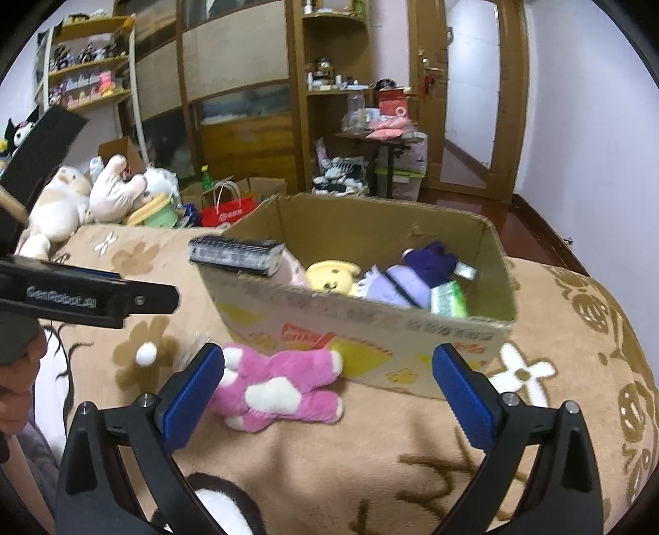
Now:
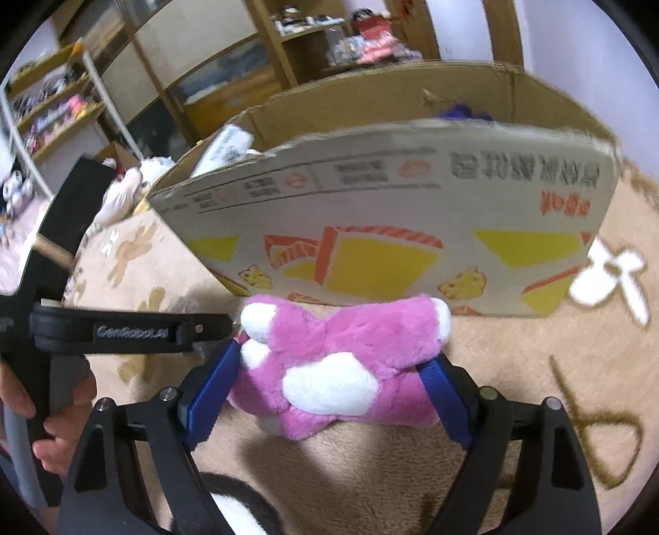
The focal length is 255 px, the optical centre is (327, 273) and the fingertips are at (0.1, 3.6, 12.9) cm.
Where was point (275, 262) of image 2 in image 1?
[284, 337]
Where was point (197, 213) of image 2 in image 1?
[240, 293]
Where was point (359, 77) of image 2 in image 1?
[369, 202]
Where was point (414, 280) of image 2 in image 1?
[372, 368]
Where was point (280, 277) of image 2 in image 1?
[283, 346]
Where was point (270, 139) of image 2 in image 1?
[286, 225]
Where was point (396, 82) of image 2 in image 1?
[394, 211]
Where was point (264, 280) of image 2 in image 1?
[270, 343]
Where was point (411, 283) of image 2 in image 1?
[370, 369]
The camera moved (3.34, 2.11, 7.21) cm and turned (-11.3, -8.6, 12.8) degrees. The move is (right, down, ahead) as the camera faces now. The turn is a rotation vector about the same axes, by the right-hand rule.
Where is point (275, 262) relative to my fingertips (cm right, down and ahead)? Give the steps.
Match in image 1: (284, 337)
Lens distortion: small
Corrected for the turn = (284, 337) rotated by (11.3, 8.6, -12.8) degrees = (332, 289)
Parallax in x = 332 − 275 = 57 px
Pixels from centre = 332 − 327 = 5 px
Depth = (focal length × move right − pixels from centre × move ahead) / parallax = (255 × 3.34 − 5 × 7.21) / 57 = (851.7 − 36.05) / 57 = 815.65 / 57 = 14.3 cm
Right of the camera = (x − centre x) × depth / focal length = (275 − 327) × 14.3 / 255 = -2.9 cm
Down from the camera = (y − centre y) × depth / focal length = (262 − 273) × 14.3 / 255 = -0.6 cm
From the fingertips = (right, down, depth) − fingertips = (-2.9, -0.6, 14.3) − (0.1, 3.6, 12.9) = (-3.0, -4.2, 1.4) cm
Would the fingertips close on that exact spot? no
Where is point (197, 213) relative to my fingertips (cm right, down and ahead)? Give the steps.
Match in image 1: (240, 293)
Lens distortion: too large to triangulate
Estimated depth ≈ 12.1 cm
Right of the camera ≈ -7.0 cm
Down from the camera ≈ -3.2 cm
From the fingertips = (right, down, depth) − fingertips = (-7.0, -3.2, 12.1) − (0.1, 3.6, 12.9) = (-7.1, -6.8, -0.8) cm
Would the fingertips close on that exact spot? no
